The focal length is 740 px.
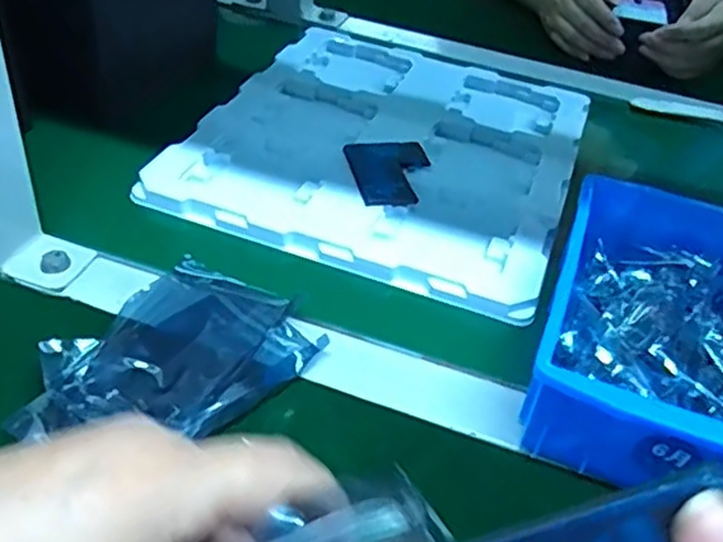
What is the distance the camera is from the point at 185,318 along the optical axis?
1.346ft

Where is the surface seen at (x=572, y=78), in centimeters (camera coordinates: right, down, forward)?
(20.5, -18.7, 71.7)

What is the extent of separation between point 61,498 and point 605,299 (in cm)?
31.8

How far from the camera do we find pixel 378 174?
21.11 inches

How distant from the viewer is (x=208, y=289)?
17.10 inches

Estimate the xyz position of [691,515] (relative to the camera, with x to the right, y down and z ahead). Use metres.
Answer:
(0.082, 0.061, 0.183)

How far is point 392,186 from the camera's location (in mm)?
531

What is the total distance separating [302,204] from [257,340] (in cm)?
13.7

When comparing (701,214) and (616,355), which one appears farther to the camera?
(701,214)

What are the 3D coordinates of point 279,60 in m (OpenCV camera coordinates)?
(-0.075, -0.192, 0.673)

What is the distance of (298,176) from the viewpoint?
0.543 metres

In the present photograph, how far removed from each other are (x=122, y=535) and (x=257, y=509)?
0.120 ft

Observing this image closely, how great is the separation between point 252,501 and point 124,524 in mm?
35

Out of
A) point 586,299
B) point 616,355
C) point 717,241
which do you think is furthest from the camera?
point 717,241

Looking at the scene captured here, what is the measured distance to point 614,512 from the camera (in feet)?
0.634

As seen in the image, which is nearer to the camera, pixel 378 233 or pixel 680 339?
pixel 680 339

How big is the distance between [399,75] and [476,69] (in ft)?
0.269

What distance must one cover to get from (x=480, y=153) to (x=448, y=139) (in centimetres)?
3.0

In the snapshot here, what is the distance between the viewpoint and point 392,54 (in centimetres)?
72.9

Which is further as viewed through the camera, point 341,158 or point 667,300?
point 341,158

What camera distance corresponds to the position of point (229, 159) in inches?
21.69

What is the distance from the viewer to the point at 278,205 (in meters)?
0.514

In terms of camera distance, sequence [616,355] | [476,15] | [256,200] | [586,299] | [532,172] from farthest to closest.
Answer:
1. [476,15]
2. [532,172]
3. [256,200]
4. [586,299]
5. [616,355]
